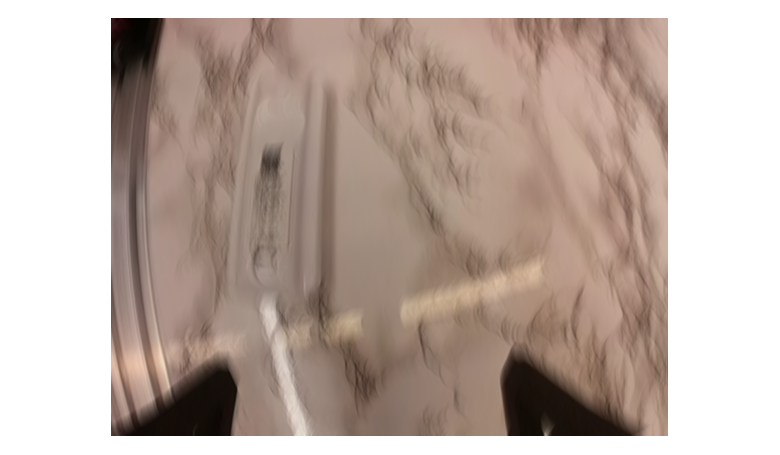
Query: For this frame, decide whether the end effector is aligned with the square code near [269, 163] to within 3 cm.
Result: No
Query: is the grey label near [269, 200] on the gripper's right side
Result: No
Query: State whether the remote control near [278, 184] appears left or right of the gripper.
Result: left
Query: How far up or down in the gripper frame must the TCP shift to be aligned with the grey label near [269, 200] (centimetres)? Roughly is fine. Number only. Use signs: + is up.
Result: 3
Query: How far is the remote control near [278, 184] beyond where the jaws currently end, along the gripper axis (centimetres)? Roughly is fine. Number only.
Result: 8
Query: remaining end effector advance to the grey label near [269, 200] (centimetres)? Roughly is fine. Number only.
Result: 8
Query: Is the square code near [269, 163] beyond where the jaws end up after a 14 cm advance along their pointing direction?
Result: No
